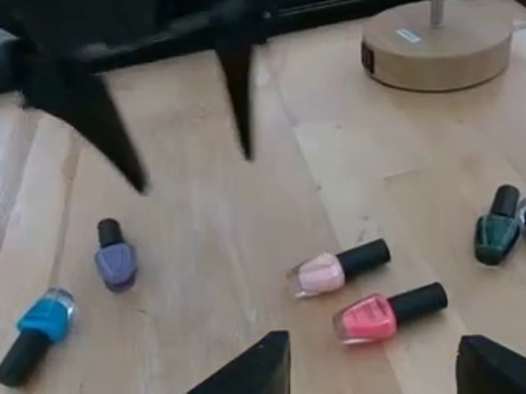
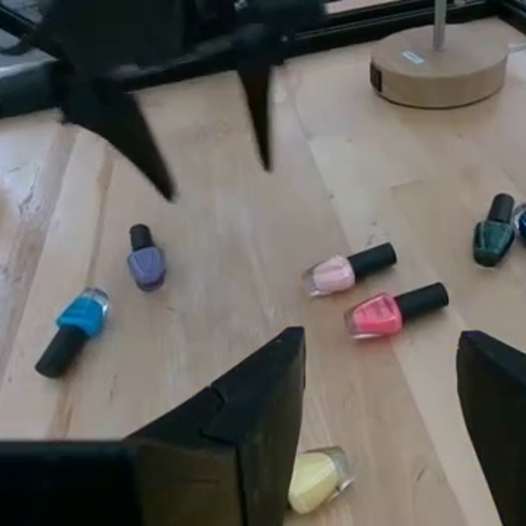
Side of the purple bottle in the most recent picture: left.
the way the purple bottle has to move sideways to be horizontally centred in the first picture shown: right.
